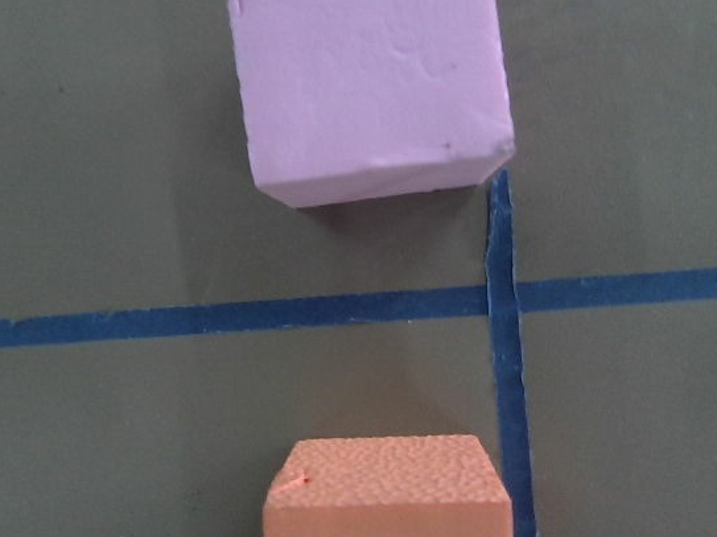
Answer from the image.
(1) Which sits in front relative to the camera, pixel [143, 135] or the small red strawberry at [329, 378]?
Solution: I can't tell, because I don't see any small red strawberry.
(2) distance from camera to pixel [147, 329]?
Solution: The depth is 20.6 cm.
(3) Not the pixel distance, the real one: how far is pixel [357, 251] from pixel [626, 511]?
Solution: approx 12.0 cm
(4) Point to the orange block.
Solution: [384, 511]
